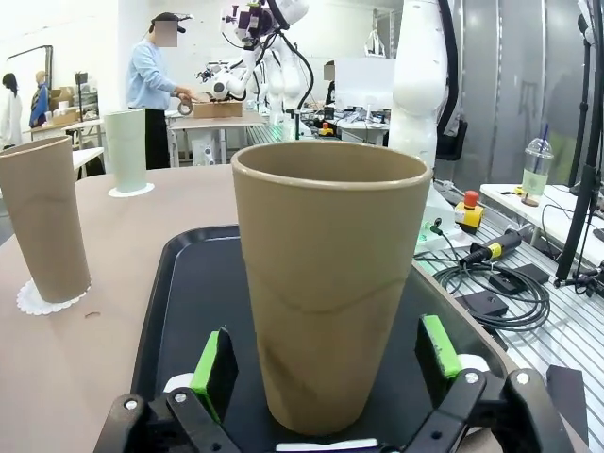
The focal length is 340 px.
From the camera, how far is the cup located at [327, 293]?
129 mm.
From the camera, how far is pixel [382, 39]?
5192 mm.
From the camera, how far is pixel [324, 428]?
183 mm.
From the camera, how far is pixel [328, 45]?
5056 mm.
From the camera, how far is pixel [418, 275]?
347 mm.
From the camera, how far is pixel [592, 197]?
399 mm.
